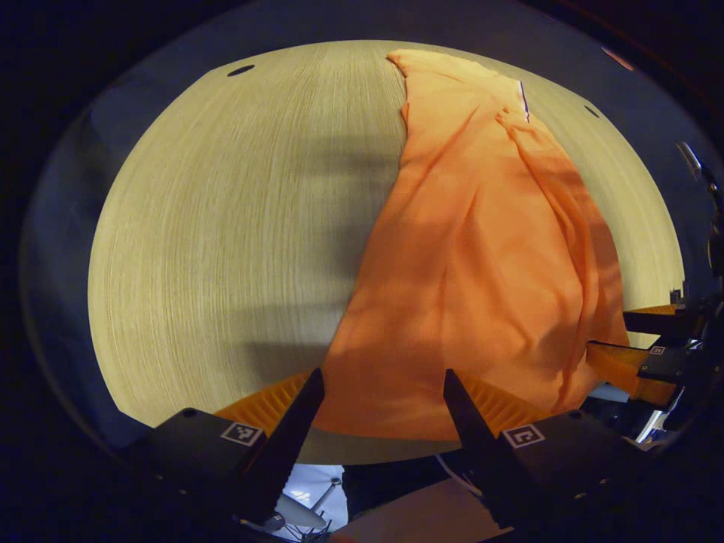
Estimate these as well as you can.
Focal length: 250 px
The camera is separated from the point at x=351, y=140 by 189 mm.
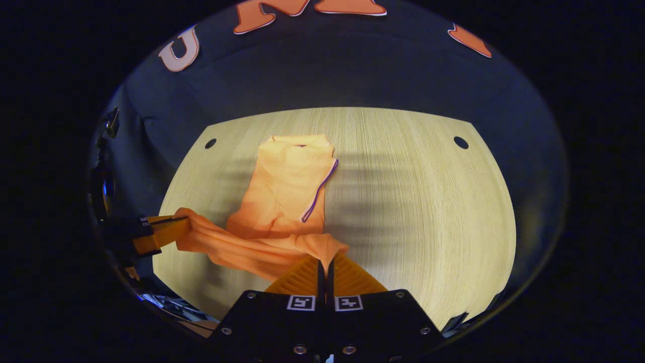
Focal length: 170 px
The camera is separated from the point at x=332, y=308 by 60 mm.
